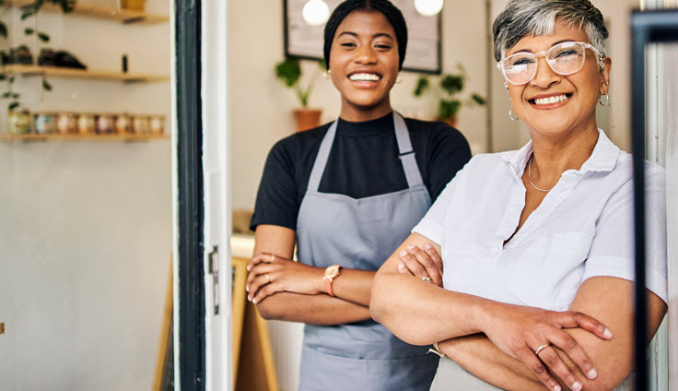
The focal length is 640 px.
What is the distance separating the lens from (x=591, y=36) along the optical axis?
109 centimetres

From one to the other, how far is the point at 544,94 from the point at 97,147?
198cm

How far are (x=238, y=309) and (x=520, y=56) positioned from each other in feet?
7.51

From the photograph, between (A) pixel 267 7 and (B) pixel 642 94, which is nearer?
(B) pixel 642 94

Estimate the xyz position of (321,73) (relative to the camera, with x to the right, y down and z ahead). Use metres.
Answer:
(-0.11, -0.78, 4.09)

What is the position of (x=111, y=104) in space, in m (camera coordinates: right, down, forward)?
(-0.93, -0.37, 2.66)

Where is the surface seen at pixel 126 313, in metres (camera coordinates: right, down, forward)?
(-0.84, 0.46, 2.58)

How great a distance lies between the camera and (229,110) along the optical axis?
163cm

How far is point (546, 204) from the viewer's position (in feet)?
3.48

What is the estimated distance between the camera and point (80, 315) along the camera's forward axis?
7.47ft

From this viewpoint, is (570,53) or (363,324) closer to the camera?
(570,53)

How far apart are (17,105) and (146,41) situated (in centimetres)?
78

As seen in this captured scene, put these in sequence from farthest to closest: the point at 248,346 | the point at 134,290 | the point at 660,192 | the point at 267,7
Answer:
the point at 267,7 → the point at 248,346 → the point at 134,290 → the point at 660,192

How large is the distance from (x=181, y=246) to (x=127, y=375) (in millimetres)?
1168

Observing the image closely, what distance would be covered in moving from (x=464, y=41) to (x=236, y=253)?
2.59 m

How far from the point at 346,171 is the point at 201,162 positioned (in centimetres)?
37

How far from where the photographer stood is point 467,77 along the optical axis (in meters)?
4.79

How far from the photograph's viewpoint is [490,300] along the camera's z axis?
1.05m

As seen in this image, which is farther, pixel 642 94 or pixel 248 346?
pixel 248 346

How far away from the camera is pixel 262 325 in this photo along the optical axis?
3.05 meters

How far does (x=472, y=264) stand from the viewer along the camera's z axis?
1128 millimetres

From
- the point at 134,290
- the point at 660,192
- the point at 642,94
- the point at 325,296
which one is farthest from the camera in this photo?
the point at 134,290

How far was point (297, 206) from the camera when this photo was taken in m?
1.68
